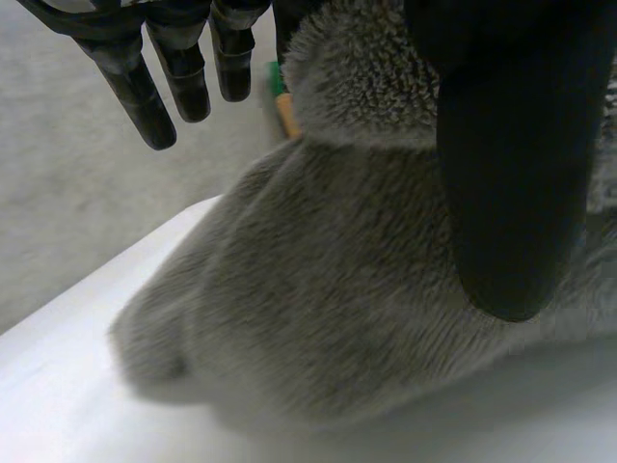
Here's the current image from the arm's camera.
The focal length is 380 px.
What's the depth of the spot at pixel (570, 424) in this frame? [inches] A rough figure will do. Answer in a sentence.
Seen from the camera, the spot at pixel (570, 424) lies at a depth of 6 inches.
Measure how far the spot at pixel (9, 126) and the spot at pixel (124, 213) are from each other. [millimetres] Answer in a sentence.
A straight line from the spot at pixel (9, 126) to the spot at pixel (124, 213) would be 228 millimetres long.
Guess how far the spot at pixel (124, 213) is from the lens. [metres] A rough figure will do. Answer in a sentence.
Relative to the camera, the spot at pixel (124, 213) sits at a depth of 0.75 metres.
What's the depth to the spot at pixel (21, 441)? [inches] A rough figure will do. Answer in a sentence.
The distance between the lens and the spot at pixel (21, 441) is 10 inches.
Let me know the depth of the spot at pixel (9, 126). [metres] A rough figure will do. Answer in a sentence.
The distance from the camera to the spot at pixel (9, 126) is 0.60 metres.
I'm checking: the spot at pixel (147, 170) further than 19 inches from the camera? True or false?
True
